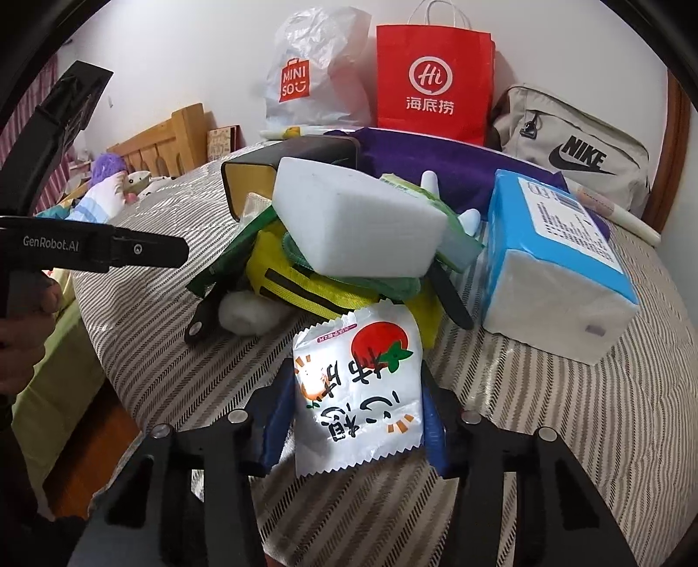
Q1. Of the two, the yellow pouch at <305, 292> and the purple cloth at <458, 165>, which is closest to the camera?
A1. The yellow pouch

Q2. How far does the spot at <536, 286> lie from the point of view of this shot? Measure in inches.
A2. 4.2 inches

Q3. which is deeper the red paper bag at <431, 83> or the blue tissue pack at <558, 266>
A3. The red paper bag

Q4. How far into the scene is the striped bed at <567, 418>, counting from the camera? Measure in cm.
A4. 9.9 centimeters

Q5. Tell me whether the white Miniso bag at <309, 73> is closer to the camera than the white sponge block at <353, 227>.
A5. No

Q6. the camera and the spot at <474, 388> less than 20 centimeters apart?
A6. Yes

